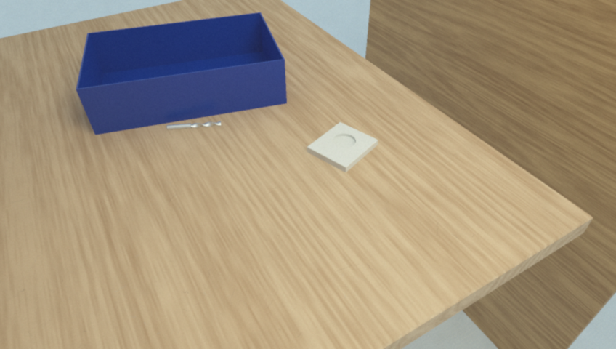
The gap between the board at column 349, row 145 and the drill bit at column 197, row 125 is 0.132 metres.
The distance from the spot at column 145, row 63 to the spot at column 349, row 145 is 0.383 metres.
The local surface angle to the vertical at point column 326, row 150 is 90 degrees.
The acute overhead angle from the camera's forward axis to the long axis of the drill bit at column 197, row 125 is 83 degrees.
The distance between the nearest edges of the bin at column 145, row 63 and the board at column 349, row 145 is 0.095 metres.
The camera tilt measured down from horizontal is 43 degrees.
